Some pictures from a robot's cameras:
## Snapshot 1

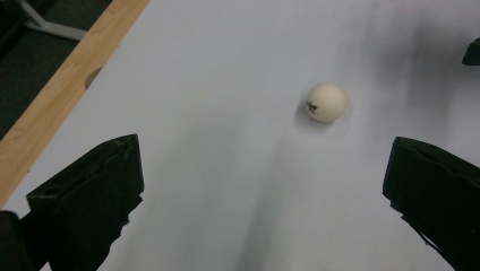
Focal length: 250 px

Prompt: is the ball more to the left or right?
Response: Right

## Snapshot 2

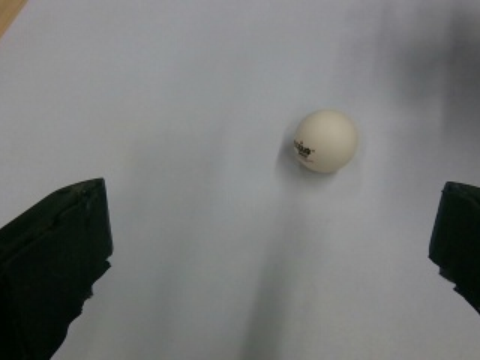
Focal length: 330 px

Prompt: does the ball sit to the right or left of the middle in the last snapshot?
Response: Right

